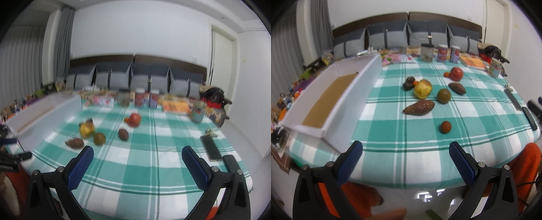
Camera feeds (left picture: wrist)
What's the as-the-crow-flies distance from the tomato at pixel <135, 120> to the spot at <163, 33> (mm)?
1729 mm
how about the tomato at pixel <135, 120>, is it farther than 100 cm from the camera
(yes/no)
no
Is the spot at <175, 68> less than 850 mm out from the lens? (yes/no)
no
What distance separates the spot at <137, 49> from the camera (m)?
1.48 m
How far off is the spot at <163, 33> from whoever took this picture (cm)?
133 cm
